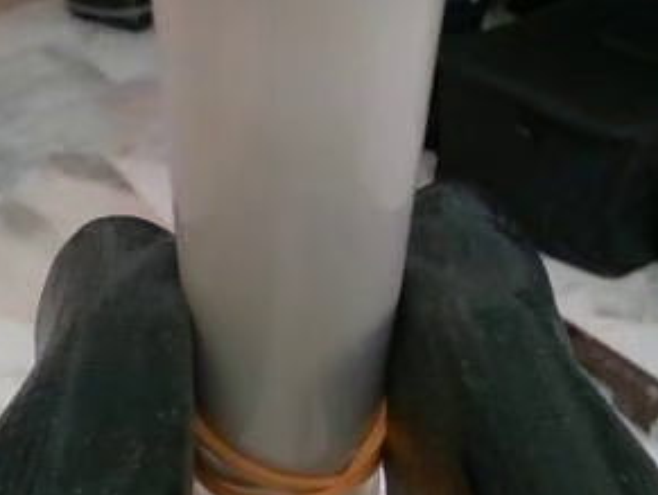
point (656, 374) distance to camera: 46 in.
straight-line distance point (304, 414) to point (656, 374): 46 in.
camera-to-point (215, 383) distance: 3 in.
